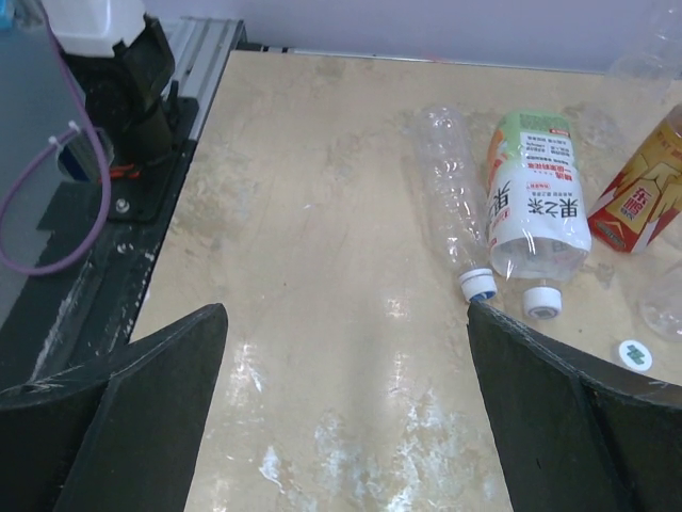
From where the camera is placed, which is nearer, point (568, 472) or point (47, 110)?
point (568, 472)

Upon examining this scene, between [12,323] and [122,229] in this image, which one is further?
[122,229]

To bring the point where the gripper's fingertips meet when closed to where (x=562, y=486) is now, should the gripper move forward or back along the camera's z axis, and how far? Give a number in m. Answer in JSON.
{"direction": "back", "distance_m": 0.066}

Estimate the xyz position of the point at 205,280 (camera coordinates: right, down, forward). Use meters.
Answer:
(-0.140, 0.017, 0.406)

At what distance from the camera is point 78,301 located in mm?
383

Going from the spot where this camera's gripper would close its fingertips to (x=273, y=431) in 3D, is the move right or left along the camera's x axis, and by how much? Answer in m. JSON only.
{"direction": "left", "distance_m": 0.060}

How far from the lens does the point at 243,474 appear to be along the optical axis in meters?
0.32

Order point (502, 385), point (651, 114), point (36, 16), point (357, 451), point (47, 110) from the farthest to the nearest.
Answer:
point (36, 16) > point (651, 114) > point (47, 110) > point (357, 451) > point (502, 385)

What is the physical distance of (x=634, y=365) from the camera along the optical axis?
0.36 m

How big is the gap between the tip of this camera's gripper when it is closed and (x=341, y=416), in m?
0.22

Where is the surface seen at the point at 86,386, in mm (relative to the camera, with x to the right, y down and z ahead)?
(-48, 23, 76)

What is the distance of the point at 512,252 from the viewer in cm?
38.0

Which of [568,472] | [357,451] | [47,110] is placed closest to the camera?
[568,472]

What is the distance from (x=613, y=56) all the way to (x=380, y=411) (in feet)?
2.18

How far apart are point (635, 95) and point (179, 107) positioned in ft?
1.92

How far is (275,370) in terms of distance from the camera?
0.36 metres

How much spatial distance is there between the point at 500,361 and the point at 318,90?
52.8 cm

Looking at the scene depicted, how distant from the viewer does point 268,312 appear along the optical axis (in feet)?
1.28

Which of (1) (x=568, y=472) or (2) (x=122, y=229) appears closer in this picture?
(1) (x=568, y=472)

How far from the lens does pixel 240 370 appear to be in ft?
1.18

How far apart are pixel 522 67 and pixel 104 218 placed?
59.0 cm

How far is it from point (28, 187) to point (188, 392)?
46.8 cm

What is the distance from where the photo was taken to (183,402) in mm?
112

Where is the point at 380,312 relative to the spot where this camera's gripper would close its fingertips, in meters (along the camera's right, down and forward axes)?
(0.031, 0.029, 0.246)

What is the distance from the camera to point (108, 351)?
362mm

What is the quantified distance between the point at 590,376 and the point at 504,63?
709 millimetres

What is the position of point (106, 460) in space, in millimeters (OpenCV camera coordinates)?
(-45, 37, 77)
